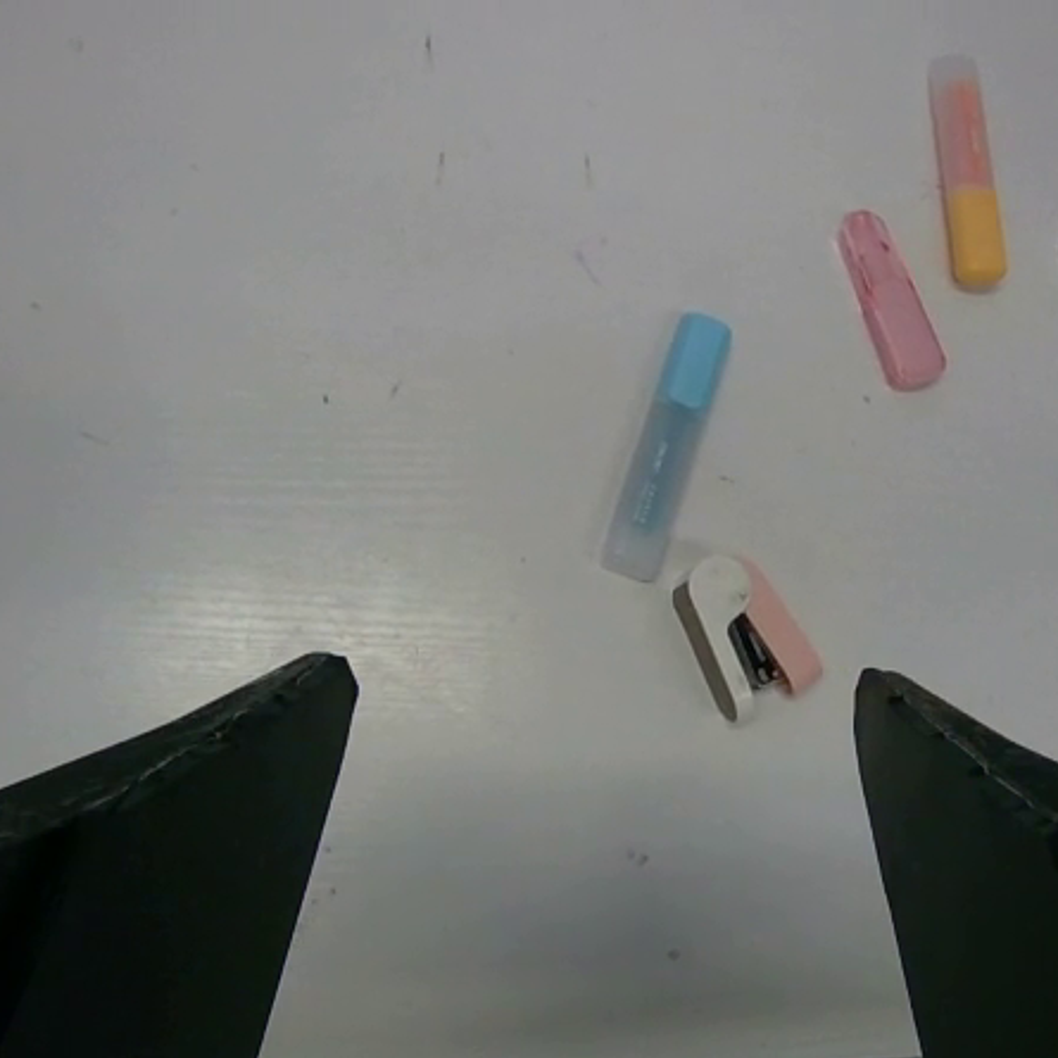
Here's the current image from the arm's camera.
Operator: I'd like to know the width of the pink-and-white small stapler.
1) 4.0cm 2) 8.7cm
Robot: 1) 4.0cm
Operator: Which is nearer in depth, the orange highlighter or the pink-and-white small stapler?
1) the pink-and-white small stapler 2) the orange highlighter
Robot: 1) the pink-and-white small stapler
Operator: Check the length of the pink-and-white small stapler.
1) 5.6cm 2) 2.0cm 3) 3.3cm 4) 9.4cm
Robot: 1) 5.6cm
